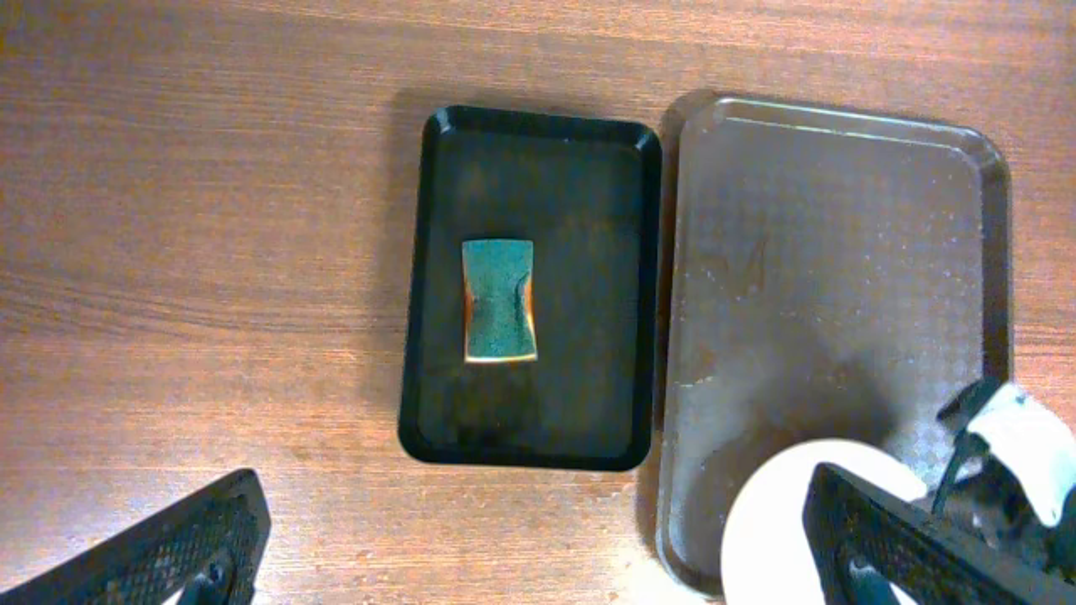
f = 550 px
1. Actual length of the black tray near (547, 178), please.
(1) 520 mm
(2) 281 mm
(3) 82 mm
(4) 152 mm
2
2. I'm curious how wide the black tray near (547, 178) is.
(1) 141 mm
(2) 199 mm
2
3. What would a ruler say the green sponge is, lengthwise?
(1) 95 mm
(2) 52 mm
1
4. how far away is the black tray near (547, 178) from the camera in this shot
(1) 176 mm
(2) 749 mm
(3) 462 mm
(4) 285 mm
3
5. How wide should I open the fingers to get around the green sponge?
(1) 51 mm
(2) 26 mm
1
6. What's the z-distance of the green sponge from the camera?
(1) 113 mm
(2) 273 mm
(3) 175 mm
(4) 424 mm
4
